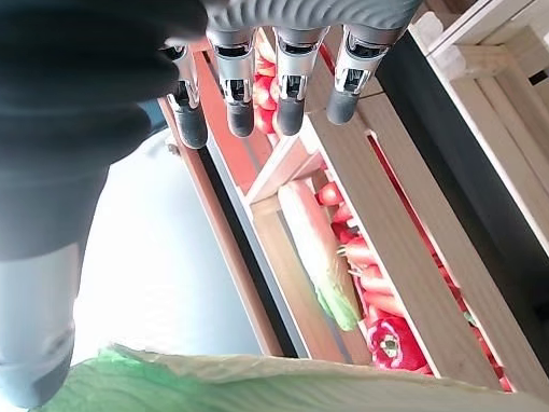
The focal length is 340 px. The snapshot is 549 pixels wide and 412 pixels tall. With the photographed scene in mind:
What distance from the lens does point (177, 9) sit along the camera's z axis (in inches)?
2.08

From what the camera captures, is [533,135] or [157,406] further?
[533,135]

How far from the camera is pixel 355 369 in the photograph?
0.10 meters

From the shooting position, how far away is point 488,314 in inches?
16.96

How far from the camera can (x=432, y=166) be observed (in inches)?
18.94

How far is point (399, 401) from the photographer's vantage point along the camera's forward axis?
9.0 cm

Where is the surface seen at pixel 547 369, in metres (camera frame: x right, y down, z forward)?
(0.344, 0.206, 0.433)

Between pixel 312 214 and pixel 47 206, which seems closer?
pixel 47 206

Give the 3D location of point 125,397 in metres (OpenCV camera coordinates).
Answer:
(-0.039, 0.050, 0.088)

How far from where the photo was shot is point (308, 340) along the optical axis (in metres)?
0.74

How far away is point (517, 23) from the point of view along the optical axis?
43.4cm

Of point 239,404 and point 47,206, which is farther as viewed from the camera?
point 239,404

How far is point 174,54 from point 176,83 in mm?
31

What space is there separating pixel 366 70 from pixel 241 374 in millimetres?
124

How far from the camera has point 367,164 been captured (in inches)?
17.79

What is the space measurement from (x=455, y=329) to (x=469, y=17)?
36.8cm

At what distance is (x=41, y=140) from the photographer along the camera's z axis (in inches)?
1.86

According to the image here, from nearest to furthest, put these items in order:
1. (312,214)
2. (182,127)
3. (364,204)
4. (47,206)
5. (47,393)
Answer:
(47,206)
(47,393)
(182,127)
(364,204)
(312,214)

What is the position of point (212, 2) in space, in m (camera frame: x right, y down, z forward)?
(-0.010, -0.034, 0.058)

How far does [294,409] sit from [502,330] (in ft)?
1.49

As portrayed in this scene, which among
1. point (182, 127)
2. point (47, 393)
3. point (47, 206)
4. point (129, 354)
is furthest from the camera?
point (182, 127)

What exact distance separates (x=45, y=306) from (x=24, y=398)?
0.03m

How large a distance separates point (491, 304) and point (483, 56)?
32.4 cm
